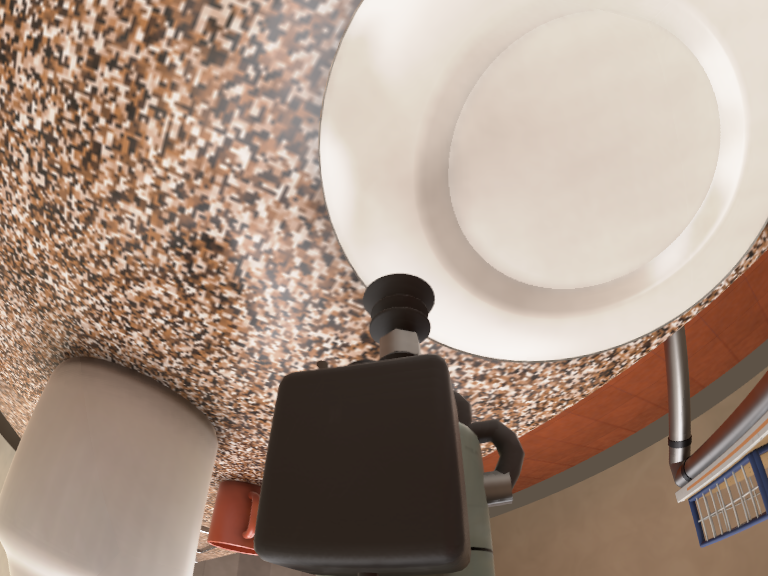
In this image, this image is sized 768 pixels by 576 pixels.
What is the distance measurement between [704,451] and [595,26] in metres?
0.743

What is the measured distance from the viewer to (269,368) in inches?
10.91

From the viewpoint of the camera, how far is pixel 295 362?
0.888 ft

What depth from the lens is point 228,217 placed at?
0.187 m

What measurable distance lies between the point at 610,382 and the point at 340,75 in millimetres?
2393

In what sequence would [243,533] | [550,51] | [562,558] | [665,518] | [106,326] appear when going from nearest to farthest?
[550,51]
[106,326]
[243,533]
[665,518]
[562,558]

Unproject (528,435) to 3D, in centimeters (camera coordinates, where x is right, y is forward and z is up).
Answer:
(99.1, 242.4, -101.1)

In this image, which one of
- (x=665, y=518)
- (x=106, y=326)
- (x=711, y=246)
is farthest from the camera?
(x=665, y=518)

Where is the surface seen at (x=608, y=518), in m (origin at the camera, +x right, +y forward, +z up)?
(2.153, 2.857, -2.210)

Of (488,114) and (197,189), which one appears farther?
(197,189)

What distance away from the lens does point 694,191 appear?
0.162m

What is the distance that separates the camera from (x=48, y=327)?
10.08 inches

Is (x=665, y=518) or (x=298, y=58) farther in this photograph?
(x=665, y=518)

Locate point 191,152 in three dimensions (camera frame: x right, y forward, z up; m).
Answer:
(-0.091, 0.161, 0.064)

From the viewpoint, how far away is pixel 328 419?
0.061 metres

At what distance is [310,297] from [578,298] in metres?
0.159

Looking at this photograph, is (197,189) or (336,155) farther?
(197,189)

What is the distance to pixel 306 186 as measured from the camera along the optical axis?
0.577 feet

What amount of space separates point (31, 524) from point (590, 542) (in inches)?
166.79

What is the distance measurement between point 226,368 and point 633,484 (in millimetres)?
3949

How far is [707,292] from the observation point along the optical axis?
0.643 feet

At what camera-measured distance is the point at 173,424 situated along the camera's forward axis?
28.9cm

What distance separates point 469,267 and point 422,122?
82mm
